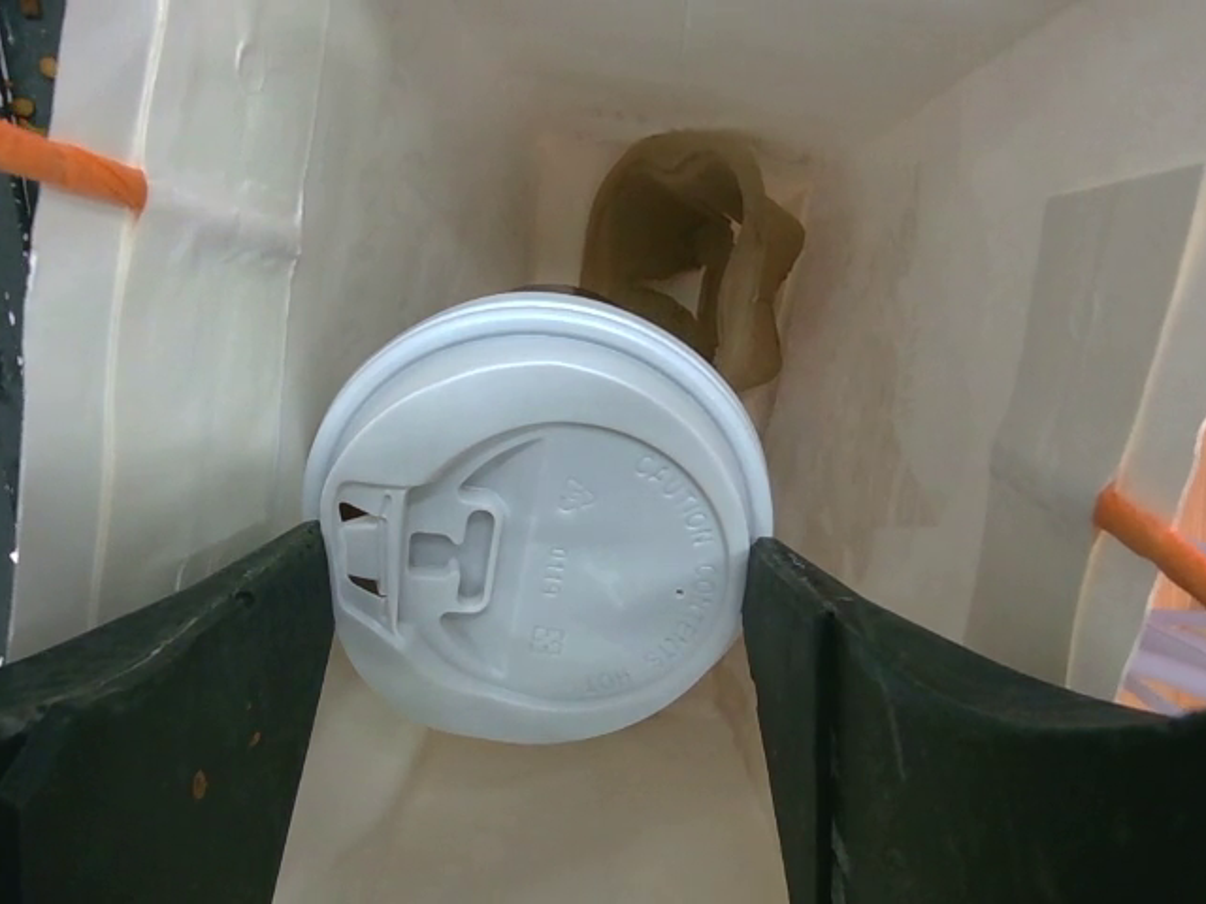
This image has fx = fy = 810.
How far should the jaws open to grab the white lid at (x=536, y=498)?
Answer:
Around 7.6 cm across.
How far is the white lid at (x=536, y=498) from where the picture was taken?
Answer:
13.6 cm or so.
